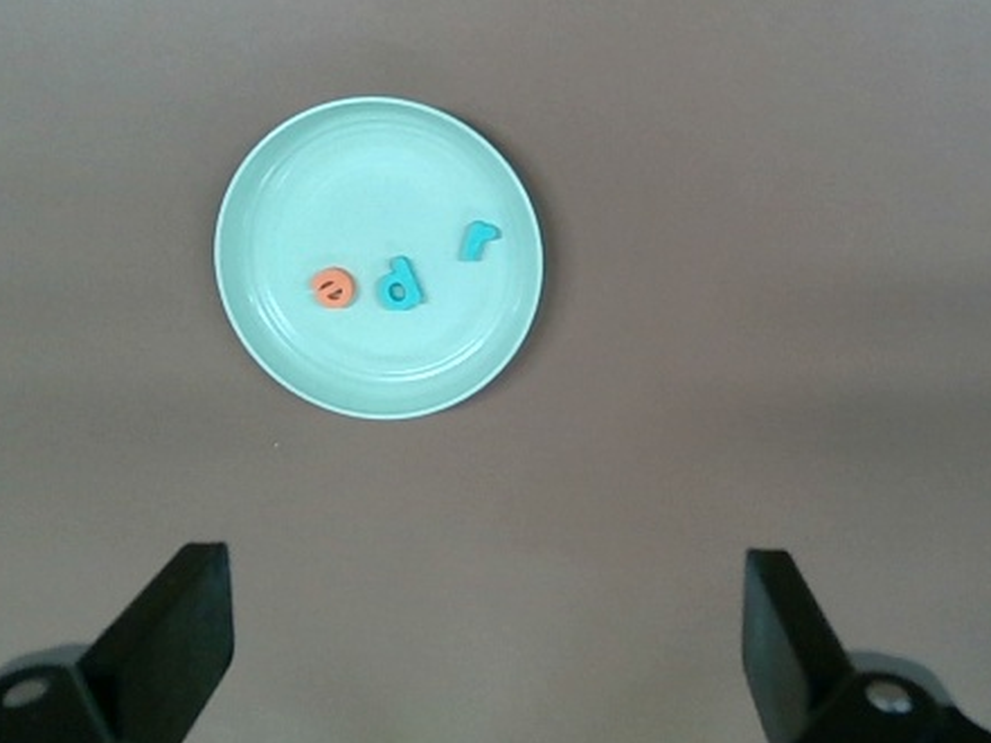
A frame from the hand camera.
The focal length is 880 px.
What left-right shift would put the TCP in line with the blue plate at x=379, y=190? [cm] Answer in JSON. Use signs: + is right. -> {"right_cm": -9.2}
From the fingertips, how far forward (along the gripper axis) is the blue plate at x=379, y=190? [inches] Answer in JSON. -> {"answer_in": 15.1}
